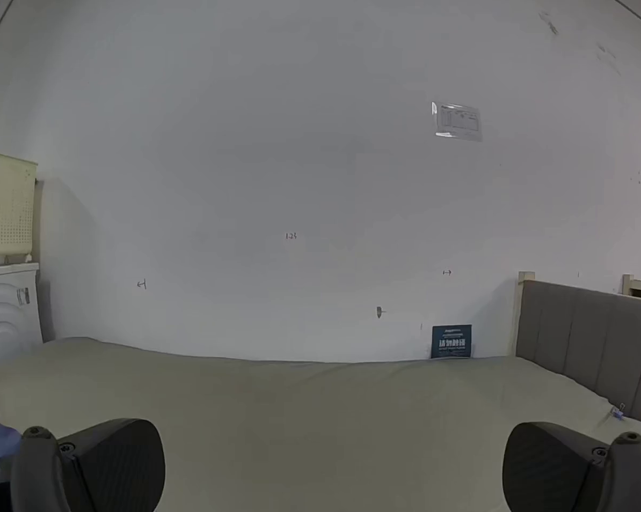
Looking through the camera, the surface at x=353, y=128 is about 113.2cm away.
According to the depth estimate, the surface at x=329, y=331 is 113.3cm from the camera.
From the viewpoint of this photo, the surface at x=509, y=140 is 112.5cm away.
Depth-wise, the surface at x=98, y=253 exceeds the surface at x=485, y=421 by 57.0cm.
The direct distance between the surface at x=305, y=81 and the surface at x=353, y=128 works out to 29.1cm.
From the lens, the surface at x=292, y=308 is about 113.4cm away.
